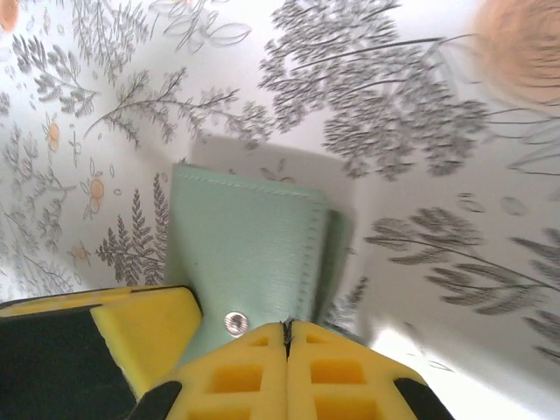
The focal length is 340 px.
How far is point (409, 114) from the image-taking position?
0.105 metres

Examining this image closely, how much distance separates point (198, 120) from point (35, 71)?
0.507ft

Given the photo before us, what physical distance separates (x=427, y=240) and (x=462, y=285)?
1.6 cm

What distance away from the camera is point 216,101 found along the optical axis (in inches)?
5.68

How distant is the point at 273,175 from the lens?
0.132 m

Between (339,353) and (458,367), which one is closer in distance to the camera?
(339,353)

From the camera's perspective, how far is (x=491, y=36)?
0.093 meters

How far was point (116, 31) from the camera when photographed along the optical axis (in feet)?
0.579

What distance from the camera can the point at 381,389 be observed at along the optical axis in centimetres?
6.0

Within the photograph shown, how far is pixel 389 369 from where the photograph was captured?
66 mm

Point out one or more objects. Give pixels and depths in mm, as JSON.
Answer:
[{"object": "snap stud", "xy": [234, 323], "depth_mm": 128}]

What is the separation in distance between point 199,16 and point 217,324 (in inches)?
5.09

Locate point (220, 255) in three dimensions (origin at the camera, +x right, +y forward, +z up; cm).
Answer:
(-2.3, 12.8, -1.7)

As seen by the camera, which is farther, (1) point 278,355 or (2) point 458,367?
(2) point 458,367

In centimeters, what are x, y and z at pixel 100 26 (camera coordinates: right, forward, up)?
(-9.9, 18.3, 9.9)

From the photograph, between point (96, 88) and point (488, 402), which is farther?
point (96, 88)

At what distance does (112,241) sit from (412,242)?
0.521 feet

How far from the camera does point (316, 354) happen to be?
0.239ft
